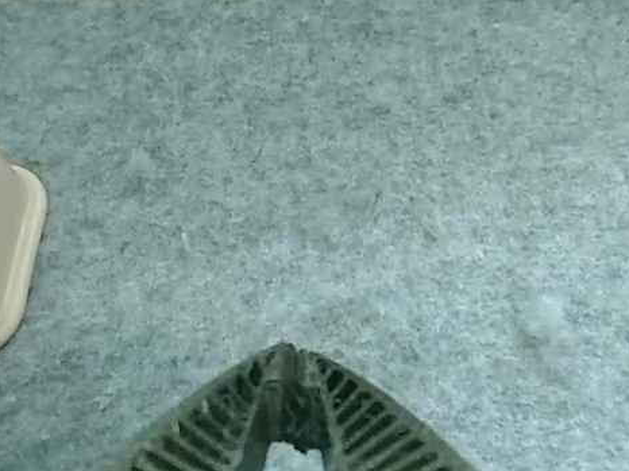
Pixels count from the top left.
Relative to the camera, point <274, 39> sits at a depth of 25.1 cm.
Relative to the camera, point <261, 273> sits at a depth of 20.5 cm.
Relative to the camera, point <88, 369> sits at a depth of 19.4 cm.
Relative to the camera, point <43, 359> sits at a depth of 19.6 cm.
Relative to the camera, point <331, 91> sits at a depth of 23.9 cm.
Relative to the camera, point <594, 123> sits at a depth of 22.8 cm.
